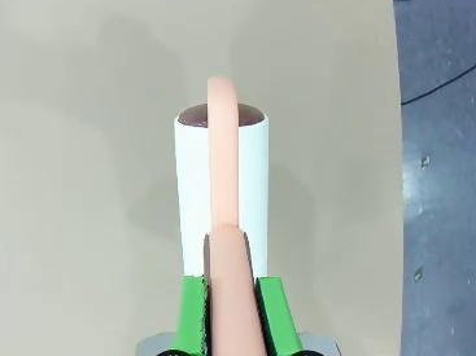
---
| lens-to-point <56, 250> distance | 33 cm |
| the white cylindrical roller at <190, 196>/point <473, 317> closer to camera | the white cylindrical roller at <190, 196> |
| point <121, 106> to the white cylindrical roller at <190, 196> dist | 14 cm |
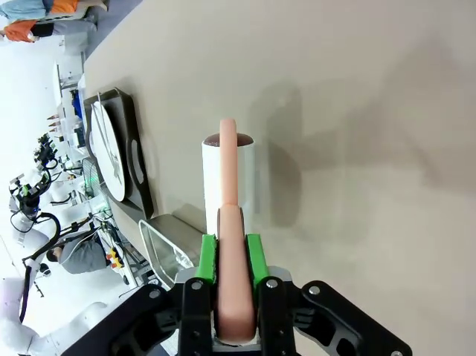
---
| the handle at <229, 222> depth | 15 cm |
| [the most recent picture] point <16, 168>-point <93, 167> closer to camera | point <93, 167> |
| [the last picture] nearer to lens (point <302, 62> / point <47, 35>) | point <302, 62> |
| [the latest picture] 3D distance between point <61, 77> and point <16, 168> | 180 cm |
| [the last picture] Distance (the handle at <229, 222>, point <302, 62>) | 13 cm |
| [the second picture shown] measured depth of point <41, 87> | 358 cm |
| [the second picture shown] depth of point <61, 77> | 379 cm |
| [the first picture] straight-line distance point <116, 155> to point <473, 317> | 123 cm |
